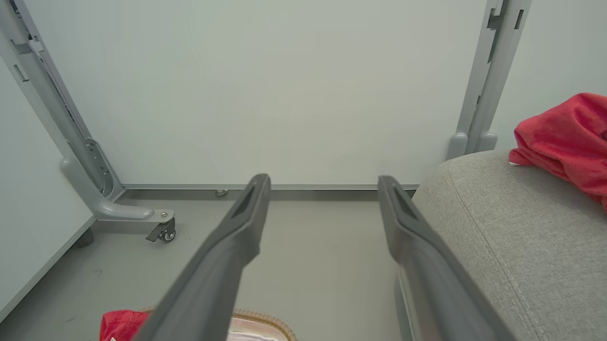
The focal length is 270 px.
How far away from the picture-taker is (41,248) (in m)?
0.593

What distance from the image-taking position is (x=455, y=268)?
6.6 centimetres

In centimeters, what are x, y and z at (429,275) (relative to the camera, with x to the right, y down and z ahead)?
(3.1, 2.6, 6.6)

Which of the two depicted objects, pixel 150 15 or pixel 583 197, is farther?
pixel 150 15

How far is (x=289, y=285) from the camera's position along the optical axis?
2.003ft

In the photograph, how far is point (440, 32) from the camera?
0.519 m

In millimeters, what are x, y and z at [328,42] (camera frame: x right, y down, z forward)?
(53, -269, 552)

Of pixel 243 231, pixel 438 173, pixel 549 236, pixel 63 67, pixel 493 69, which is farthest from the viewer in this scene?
pixel 63 67

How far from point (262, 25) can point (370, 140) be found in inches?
14.19

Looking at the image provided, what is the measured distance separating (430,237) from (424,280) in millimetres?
14

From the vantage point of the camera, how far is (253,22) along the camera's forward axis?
54.4 cm

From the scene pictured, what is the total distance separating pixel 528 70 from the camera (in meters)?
0.537

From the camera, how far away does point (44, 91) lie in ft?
2.005

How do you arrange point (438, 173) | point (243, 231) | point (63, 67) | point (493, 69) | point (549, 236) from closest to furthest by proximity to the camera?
point (243, 231), point (549, 236), point (438, 173), point (493, 69), point (63, 67)

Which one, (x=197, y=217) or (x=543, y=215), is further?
(x=197, y=217)

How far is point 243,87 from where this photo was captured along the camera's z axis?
0.628 m

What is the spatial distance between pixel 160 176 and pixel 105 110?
0.743 ft

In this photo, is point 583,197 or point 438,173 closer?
point 583,197

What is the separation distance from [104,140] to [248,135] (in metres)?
0.415

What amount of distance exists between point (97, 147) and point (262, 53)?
55.4cm

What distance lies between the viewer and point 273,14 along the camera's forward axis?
532 millimetres

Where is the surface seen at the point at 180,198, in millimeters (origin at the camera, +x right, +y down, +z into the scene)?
(-400, 92, 897)

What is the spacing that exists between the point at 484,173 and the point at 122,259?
2.716 ft
